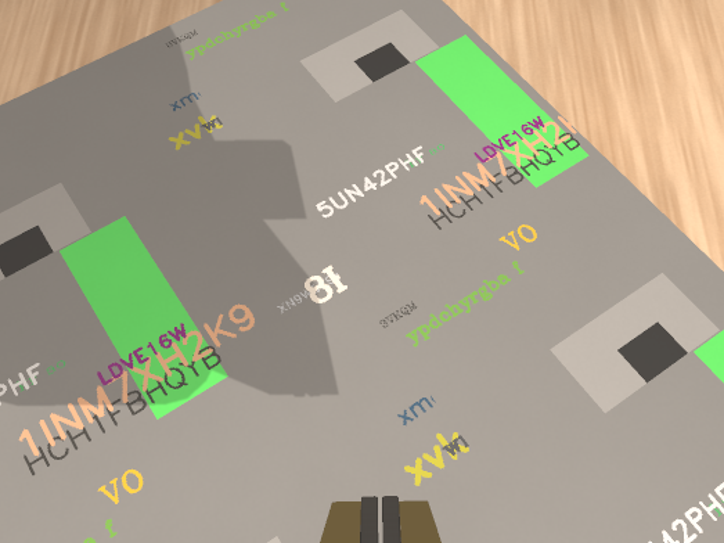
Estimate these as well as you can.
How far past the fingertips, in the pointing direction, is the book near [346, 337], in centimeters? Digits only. 5.7
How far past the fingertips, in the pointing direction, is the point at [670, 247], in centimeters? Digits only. 7.1
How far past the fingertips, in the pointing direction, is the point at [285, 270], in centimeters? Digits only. 6.8
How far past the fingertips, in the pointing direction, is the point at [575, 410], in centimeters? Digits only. 4.5
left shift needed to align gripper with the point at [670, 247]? No
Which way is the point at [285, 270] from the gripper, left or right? left
